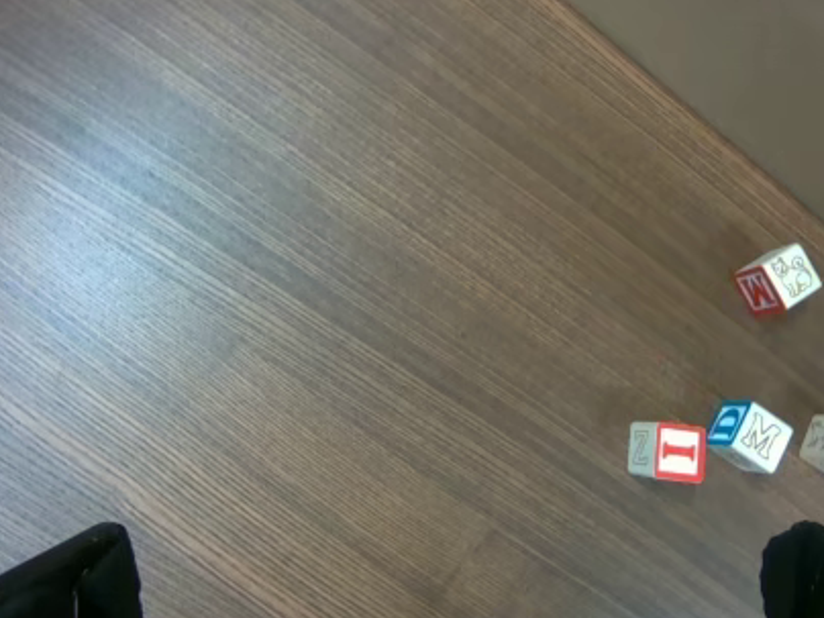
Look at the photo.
Would a 6 centimeters slot accommodate the topmost cube near x=776, y=280 widthwise?
A) Yes
B) No
=> A) Yes
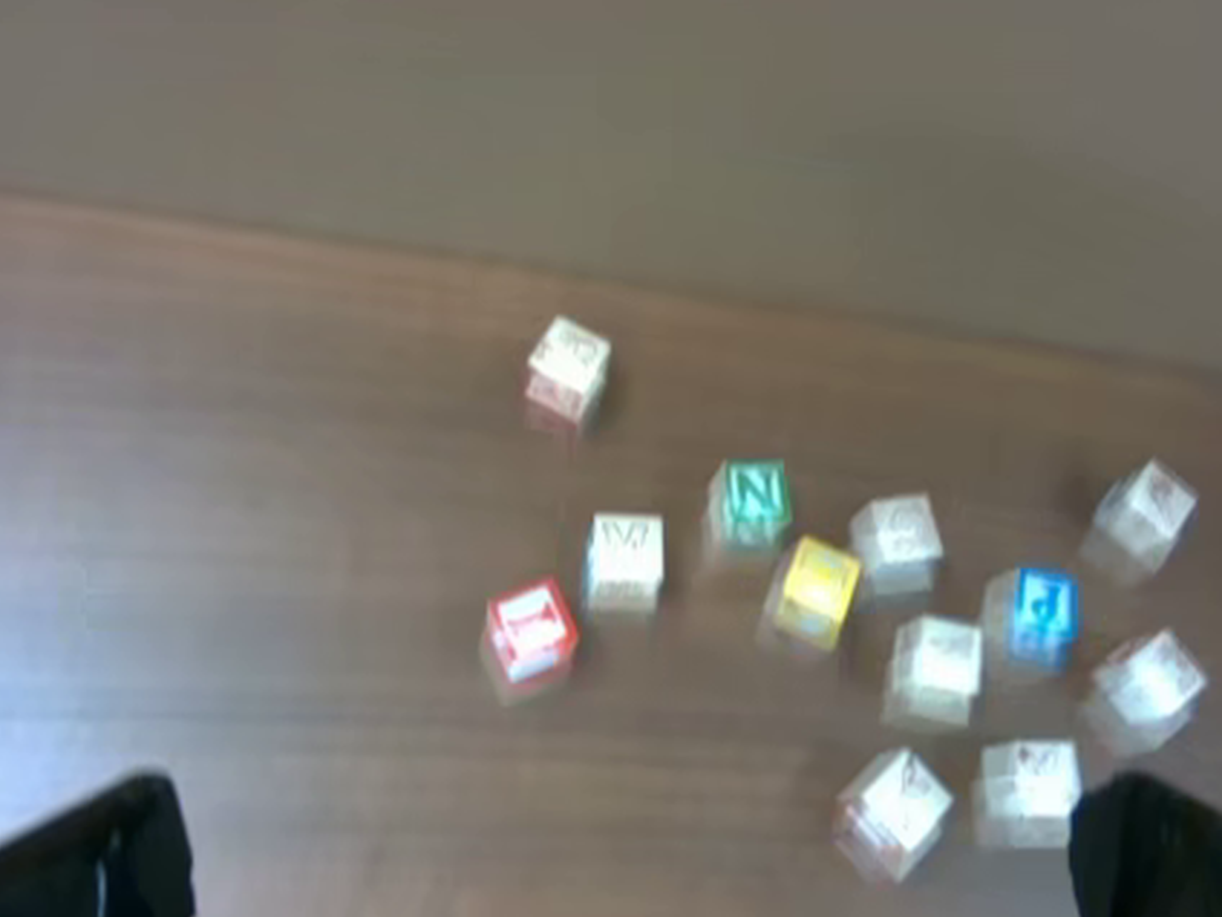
Would a 1.6 centimeters slot accommodate the yellow-faced cube near x=814, y=592 widthwise?
A) Yes
B) No
=> B) No
